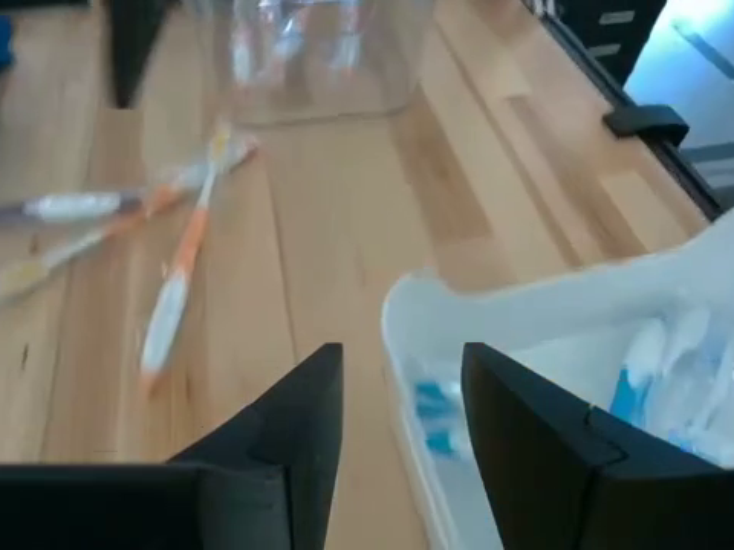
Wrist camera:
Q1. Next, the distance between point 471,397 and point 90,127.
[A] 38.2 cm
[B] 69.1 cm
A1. [A]

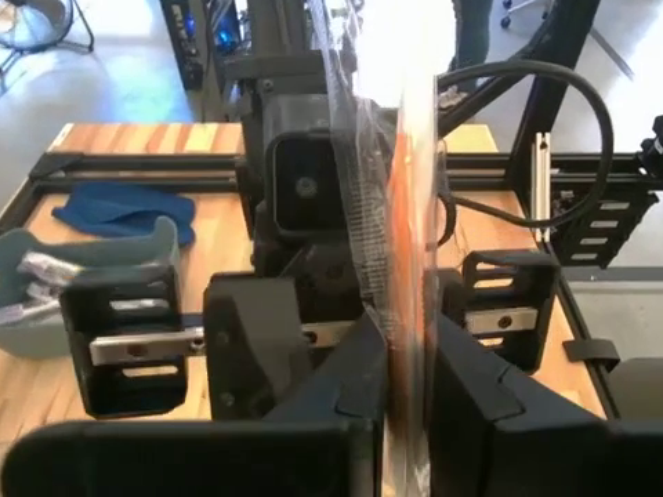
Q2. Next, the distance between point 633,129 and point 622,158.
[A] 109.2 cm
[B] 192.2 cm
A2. [B]

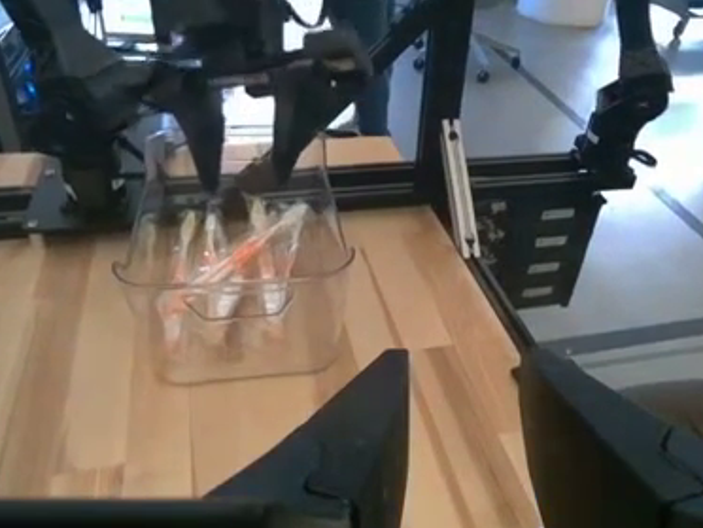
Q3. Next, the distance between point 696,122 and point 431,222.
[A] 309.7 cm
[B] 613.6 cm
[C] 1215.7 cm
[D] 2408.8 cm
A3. [A]

